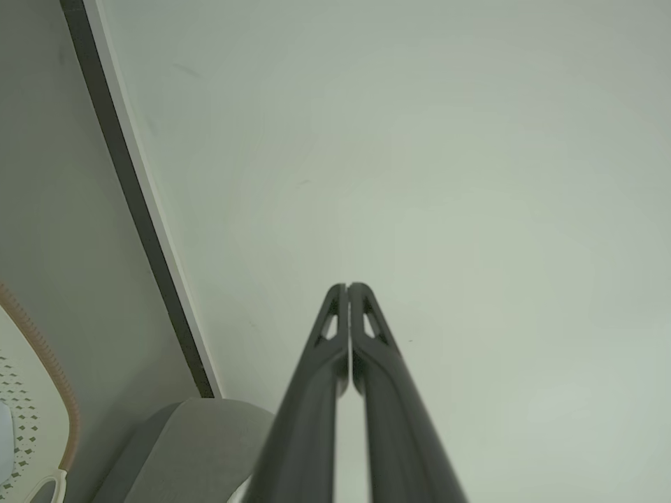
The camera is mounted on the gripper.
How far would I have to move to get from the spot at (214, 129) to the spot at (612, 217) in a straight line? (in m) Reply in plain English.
It comes to 0.800 m.
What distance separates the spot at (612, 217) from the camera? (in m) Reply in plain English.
The spot at (612, 217) sits about 0.664 m away.
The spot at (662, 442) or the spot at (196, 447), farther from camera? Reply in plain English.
The spot at (662, 442) is more distant.
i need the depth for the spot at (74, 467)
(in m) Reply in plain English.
Maybe 0.554 m.
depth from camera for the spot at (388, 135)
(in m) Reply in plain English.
I'd say 0.630 m.
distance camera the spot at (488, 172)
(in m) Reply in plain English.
Around 0.647 m.
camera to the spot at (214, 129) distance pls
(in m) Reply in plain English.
It's about 0.648 m away.
